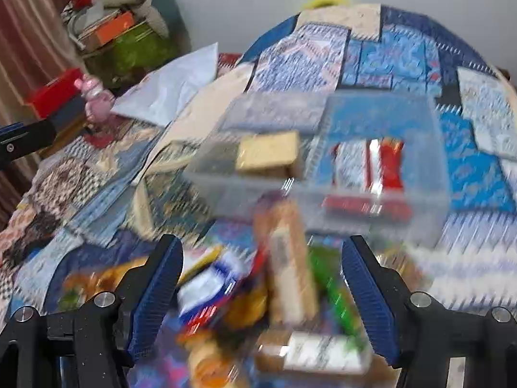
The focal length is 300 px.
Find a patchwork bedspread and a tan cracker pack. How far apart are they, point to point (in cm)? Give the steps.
Patchwork bedspread: pixel (485, 138), depth: about 33.1 cm
Tan cracker pack: pixel (267, 150), depth: about 34.7 cm
Gap across the image: about 31.2 cm
Depth gap = 34.7 - 33.1 = 1.6 cm
Total distance = sqrt(gap across the image^2 + depth gap^2) = sqrt(31.2^2 + 1.6^2) = 31.2 cm
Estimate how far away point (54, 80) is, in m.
0.976
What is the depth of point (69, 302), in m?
0.259
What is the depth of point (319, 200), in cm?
25.3
